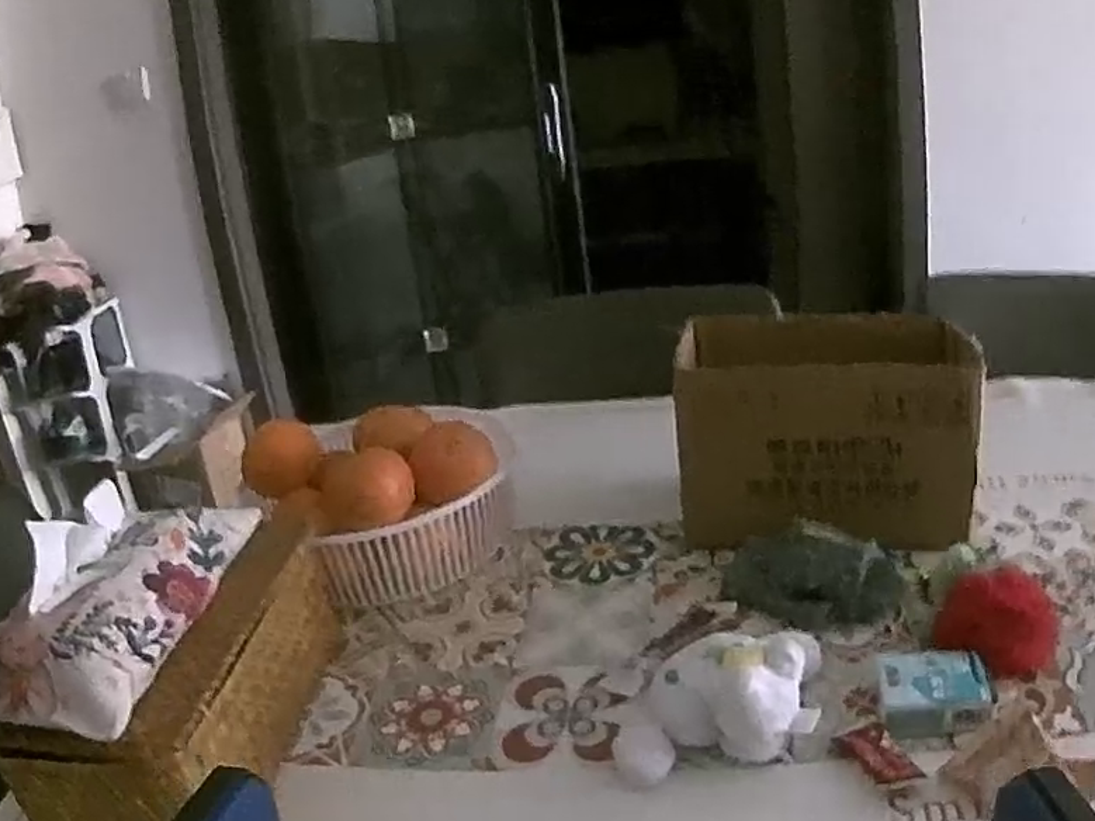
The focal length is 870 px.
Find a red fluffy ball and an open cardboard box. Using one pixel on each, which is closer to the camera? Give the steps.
Red fluffy ball: pixel (994, 615), depth ≈ 51.1 cm
Open cardboard box: pixel (830, 429), depth ≈ 63.5 cm
Depths: 51.1 < 63.5
Closer: red fluffy ball
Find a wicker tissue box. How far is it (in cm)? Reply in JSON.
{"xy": [183, 671], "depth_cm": 45.7}
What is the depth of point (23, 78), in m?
1.541
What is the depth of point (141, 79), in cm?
155.3
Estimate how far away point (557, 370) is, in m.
1.030
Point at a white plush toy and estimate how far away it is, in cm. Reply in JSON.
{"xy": [731, 706], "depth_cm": 46.4}
